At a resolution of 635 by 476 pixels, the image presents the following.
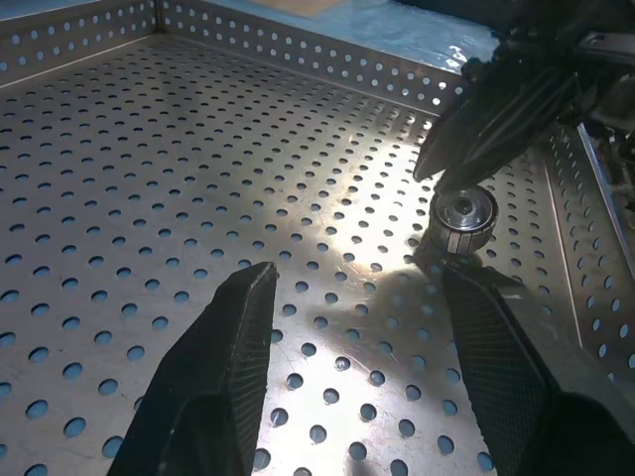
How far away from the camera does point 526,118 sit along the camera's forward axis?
0.548 feet

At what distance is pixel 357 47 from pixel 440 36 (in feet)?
0.963

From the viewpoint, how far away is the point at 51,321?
0.150 meters

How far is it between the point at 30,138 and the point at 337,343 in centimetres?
22.8

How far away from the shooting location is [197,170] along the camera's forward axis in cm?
23.9

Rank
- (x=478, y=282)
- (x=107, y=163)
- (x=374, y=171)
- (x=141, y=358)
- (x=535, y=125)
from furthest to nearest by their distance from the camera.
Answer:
(x=374, y=171)
(x=107, y=163)
(x=535, y=125)
(x=141, y=358)
(x=478, y=282)

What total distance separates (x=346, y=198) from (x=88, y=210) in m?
0.145

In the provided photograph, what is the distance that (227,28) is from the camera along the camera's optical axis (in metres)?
0.374

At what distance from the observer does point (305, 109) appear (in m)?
0.321

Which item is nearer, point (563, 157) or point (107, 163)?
point (107, 163)

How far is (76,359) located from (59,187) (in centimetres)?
11.1

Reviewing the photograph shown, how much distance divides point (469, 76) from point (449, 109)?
1.8 cm

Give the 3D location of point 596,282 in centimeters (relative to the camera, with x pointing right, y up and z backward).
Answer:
(14.5, -2.1, -19.9)

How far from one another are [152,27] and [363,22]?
30.4 cm

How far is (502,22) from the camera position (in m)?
0.171

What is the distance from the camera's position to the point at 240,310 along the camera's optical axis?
76 millimetres

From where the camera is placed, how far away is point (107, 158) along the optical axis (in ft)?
0.761

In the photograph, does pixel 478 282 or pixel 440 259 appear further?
pixel 440 259

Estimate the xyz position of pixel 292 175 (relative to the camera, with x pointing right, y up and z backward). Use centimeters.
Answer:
(-1.7, 4.4, -25.2)

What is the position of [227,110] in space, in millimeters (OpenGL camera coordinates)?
(-71, 103, -299)

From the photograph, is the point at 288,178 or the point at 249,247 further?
the point at 288,178

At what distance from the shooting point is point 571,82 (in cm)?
16.4

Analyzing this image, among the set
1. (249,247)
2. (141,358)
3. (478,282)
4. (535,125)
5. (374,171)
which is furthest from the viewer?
(374,171)
